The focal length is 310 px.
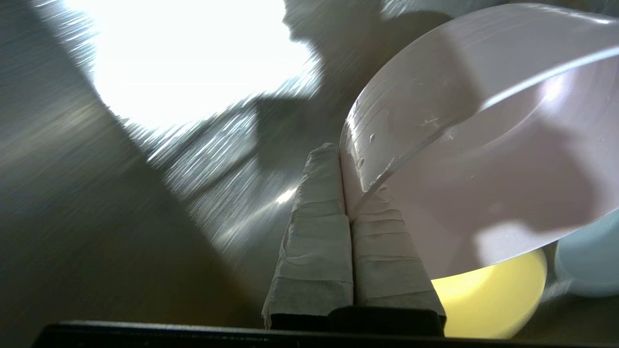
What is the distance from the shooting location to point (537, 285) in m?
0.269

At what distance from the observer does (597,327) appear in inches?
11.30

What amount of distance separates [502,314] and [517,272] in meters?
0.042

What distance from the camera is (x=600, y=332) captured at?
284 mm

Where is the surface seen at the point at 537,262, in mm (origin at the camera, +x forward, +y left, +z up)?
(266, -196, -75)

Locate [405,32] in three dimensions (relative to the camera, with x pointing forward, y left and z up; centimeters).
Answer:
(21.3, -6.5, 9.8)

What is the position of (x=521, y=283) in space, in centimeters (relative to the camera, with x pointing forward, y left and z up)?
(27.5, -18.9, -9.7)

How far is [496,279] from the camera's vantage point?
0.286 metres

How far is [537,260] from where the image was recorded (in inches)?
10.47

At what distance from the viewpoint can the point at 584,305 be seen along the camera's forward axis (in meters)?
0.302

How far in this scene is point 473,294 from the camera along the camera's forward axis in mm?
293

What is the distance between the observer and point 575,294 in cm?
30.8

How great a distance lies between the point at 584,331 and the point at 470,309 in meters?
0.108

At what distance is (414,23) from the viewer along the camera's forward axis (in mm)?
212
